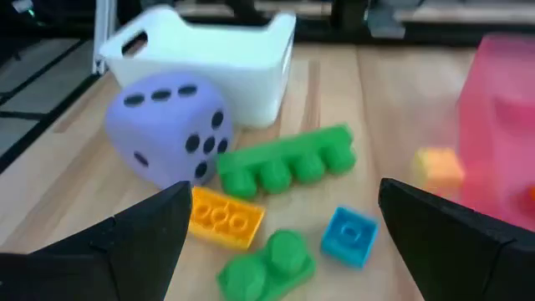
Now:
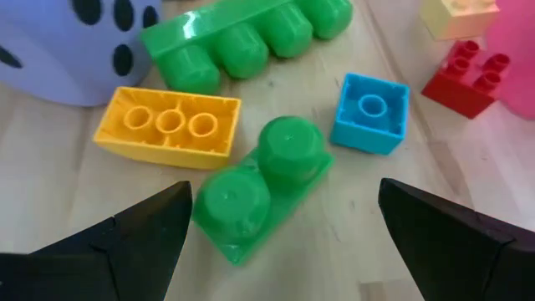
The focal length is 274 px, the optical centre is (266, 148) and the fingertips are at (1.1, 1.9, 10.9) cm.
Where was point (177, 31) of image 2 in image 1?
[237, 159]
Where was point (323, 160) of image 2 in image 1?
[306, 265]
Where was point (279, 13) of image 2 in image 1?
[304, 157]
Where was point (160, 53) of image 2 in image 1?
[223, 171]
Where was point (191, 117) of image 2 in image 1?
[232, 215]
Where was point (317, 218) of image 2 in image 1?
out of view
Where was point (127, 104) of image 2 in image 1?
[197, 198]
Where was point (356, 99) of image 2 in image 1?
[340, 225]
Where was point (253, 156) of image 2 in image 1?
[263, 252]
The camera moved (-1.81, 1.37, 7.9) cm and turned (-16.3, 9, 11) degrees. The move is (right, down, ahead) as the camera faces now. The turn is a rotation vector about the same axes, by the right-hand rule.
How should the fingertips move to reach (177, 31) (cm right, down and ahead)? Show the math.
In image 1: (237, 159)
Lens distortion: small
Without the rotation = (237, 159) rotated by (16.3, -9, -11) degrees = (186, 89)
Parallax in y = 89 - 31 = 58 px
Pixels from centre = 89 - 148 = -59 px
Depth = (focal length * move down - pixels from centre * move ahead) / parallax = (274 * 1.37 - (-59) * 7.9) / 58 = (375.38 - (-466.1)) / 58 = 841.48 / 58 = 14.5 cm
Right of the camera = (x - centre x) * depth / focal length = (177 - 266) * 14.5 / 274 = -4.7 cm
Down from the camera = (y - centre y) * depth / focal length = (31 - 148) * 14.5 / 274 = -6.2 cm
From the fingertips = (right, down, depth) - fingertips = (-4.7, -6.2, 14.5) - (1.1, 1.9, 10.9) = (-5.8, -8.1, 3.6) cm
Between the fingers? no
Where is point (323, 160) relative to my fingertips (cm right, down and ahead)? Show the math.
In image 1: (306, 265)
Lens distortion: small
Without the rotation = (306, 265) rotated by (16.3, -9, -11) degrees = (274, 175)
Parallax in x = 274 - 323 = -49 px
Pixels from centre = 274 - 266 = 8 px
Depth = (focal length * move right - pixels from centre * move ahead) / parallax = (274 * (-1.81) - 8 * 7.9) / (-49) = (-495.94 - 63.2) / (-49) = -559.14 / (-49) = 11.4 cm
Right of the camera = (x - centre x) * depth / focal length = (323 - 266) * 11.4 / 274 = 2.4 cm
Down from the camera = (y - centre y) * depth / focal length = (160 - 148) * 11.4 / 274 = 0.5 cm
From the fingertips = (right, down, depth) - fingertips = (2.4, 0.5, 11.4) - (1.1, 1.9, 10.9) = (1.3, -1.4, 0.5) cm
Between the fingers? maybe
